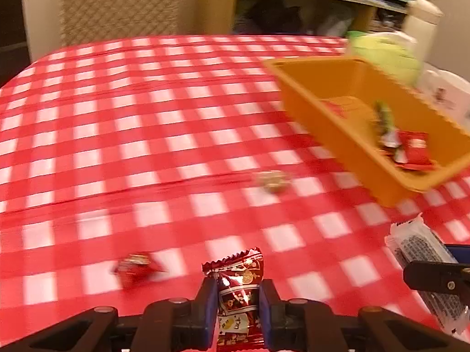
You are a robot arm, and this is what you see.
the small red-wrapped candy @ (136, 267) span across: 2 centimetres
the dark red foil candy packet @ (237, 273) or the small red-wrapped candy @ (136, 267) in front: The dark red foil candy packet
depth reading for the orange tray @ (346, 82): 52 centimetres
